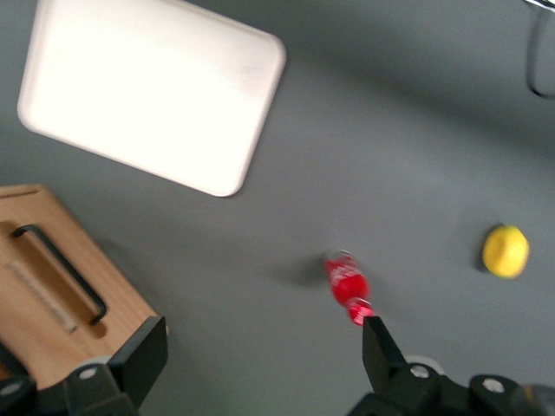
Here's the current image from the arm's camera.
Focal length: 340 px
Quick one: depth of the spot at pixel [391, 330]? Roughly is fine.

61 centimetres

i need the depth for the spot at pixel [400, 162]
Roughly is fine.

55 centimetres

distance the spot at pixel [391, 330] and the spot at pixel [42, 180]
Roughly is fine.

67 centimetres

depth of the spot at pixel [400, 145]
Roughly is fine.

55 centimetres

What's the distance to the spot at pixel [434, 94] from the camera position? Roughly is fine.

53 centimetres

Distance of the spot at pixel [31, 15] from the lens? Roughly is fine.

52 centimetres

